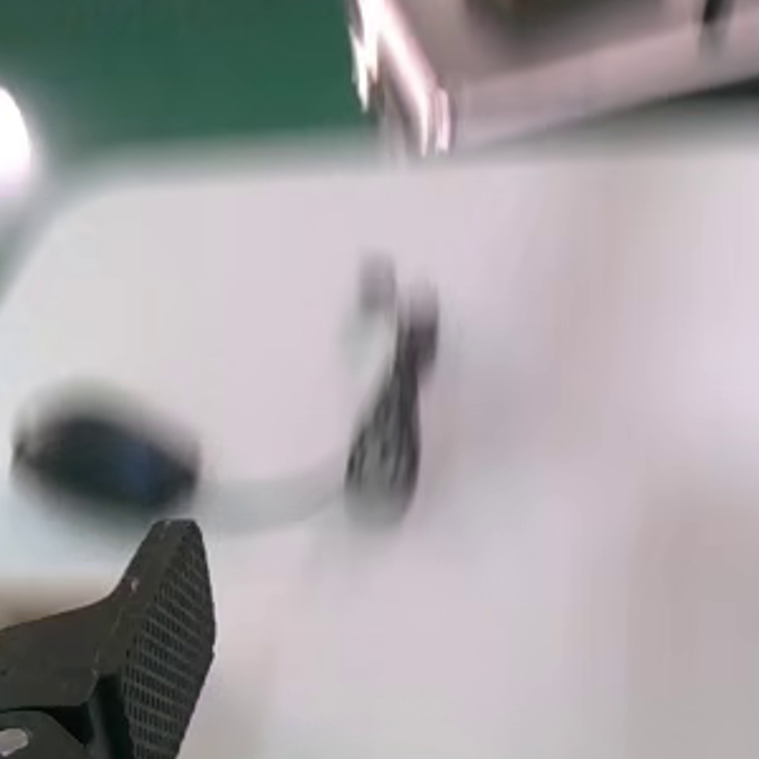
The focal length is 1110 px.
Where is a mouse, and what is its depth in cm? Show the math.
Position in the image: (102, 454)
Edge pixels: (91, 505), (123, 409)
Size in pixels = √((123 - 91)² + (505 - 409)²) = 101 px
Actual size ≈ 5.2 cm
Depth = focal length × actual size / size in pixels = 1110 × 5.2 / 101 = 57.1 cm
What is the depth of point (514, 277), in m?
0.63
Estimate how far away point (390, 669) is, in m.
0.47
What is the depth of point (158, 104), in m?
2.43
